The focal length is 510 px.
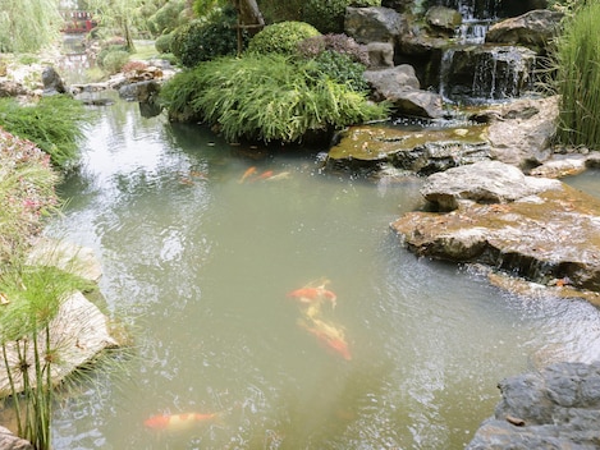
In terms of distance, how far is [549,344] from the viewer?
341 centimetres

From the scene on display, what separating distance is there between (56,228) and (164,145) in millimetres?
3709

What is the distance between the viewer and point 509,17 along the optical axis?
1260cm

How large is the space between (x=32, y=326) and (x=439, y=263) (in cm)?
334

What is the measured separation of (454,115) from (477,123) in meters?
0.46

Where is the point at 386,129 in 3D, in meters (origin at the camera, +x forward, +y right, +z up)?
(7.80, 1.31, 1.44)

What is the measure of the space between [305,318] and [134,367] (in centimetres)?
124

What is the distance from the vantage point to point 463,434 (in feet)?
9.06

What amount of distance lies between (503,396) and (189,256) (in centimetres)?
329

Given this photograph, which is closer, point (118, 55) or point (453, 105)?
point (453, 105)

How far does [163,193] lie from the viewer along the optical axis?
21.0 feet

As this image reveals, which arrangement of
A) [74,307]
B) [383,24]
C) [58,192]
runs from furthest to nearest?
[383,24]
[58,192]
[74,307]

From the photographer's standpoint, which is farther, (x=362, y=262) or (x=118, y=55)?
(x=118, y=55)

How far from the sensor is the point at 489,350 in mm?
3402

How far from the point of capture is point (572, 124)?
270 inches

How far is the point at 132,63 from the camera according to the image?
17835mm

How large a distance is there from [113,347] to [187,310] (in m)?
0.69

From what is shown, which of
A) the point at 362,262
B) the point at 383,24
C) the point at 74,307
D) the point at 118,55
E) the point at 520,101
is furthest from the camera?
the point at 118,55

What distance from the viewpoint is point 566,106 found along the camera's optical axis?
6.78 metres

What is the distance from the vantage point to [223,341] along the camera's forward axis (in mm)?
3551

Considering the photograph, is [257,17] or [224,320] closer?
[224,320]

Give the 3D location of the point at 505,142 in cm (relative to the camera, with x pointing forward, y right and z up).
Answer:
(690, 272, 109)

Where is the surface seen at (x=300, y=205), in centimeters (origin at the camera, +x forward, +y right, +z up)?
(596, 0, 23)
